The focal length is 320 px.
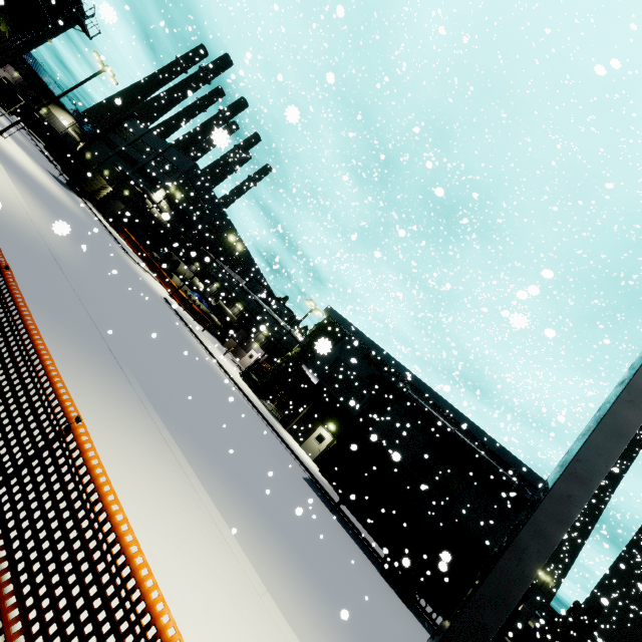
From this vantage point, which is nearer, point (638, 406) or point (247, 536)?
point (638, 406)

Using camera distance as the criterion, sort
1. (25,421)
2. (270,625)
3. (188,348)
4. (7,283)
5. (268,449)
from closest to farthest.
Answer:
(25,421) → (7,283) → (270,625) → (268,449) → (188,348)

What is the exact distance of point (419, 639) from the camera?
12.7 metres

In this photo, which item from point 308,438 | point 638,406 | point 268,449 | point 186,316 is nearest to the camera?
point 638,406

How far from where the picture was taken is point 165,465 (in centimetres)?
637

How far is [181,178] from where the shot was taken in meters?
46.8

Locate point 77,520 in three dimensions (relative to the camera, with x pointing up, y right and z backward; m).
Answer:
(-1.72, -2.11, -2.78)

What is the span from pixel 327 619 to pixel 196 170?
174 feet

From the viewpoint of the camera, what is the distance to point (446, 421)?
23797 mm

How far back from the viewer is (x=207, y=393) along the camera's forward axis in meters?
15.4

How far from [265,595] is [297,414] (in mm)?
21767

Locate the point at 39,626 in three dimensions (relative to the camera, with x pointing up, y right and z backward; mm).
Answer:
(-2327, -2143, -2445)

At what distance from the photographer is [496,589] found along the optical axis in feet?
6.00

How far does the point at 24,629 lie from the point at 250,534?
6.03 meters

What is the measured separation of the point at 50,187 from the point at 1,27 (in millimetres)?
11414

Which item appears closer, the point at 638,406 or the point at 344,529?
the point at 638,406

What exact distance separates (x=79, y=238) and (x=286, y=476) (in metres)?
18.5

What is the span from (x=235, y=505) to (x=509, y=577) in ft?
26.3

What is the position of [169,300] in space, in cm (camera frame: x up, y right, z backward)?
(198, -1465, -3094)

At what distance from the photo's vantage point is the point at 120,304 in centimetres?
1507

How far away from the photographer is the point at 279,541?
8.86 meters

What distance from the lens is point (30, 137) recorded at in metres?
51.7

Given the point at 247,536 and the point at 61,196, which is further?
the point at 61,196
